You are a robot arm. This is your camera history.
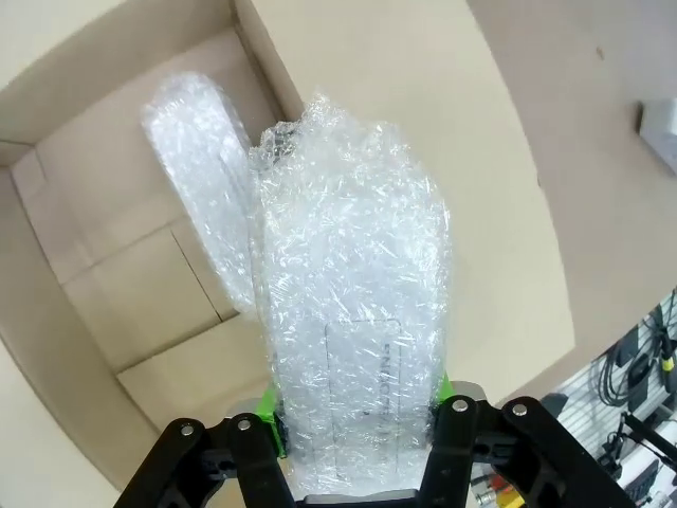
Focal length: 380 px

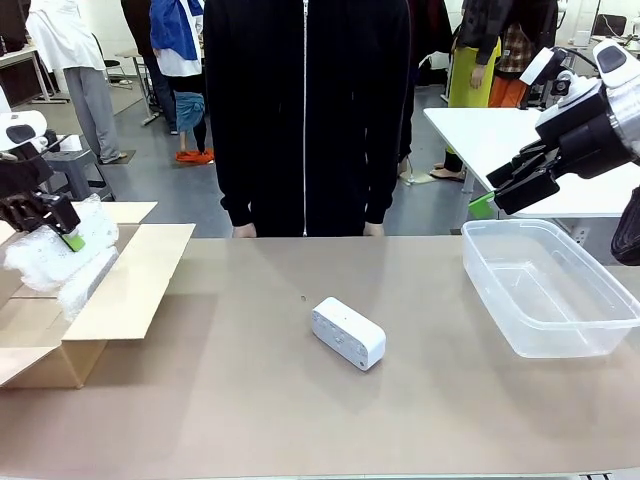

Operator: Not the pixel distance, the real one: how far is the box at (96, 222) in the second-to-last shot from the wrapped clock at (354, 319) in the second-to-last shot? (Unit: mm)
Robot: 275
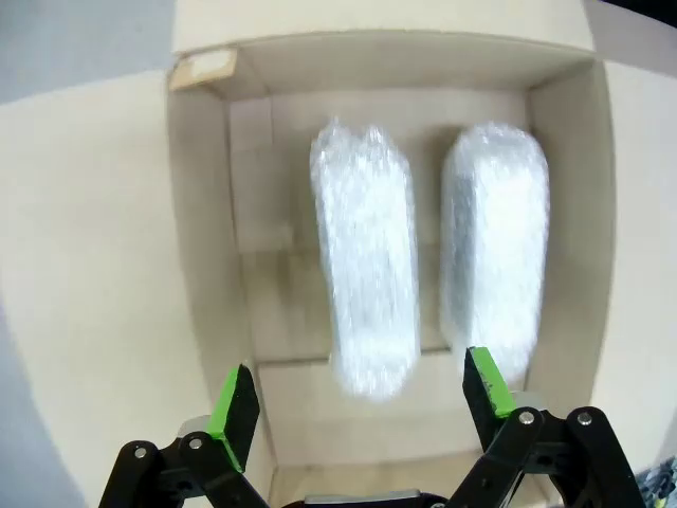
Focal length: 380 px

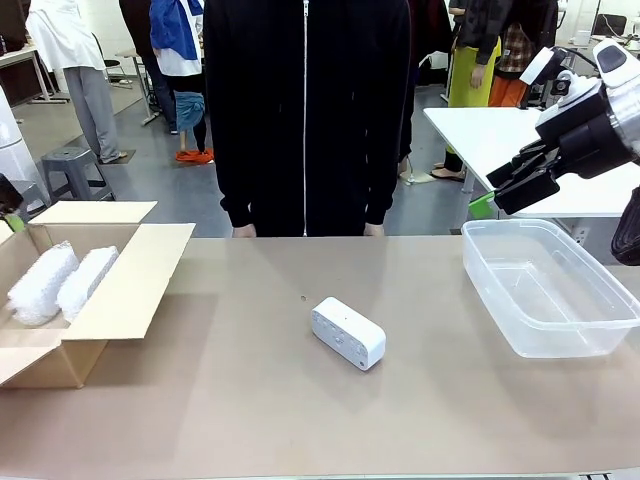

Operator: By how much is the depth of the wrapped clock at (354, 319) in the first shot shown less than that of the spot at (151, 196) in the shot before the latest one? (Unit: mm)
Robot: 82
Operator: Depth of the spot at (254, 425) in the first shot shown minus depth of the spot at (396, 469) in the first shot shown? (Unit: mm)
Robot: -20
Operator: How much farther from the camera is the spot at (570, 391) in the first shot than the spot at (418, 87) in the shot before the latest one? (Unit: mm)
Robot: 334
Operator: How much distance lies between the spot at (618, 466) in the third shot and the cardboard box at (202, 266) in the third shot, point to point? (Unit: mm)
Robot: 223
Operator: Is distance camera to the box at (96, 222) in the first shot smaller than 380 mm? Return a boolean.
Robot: True
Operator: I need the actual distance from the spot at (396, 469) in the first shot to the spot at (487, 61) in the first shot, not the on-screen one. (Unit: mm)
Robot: 217
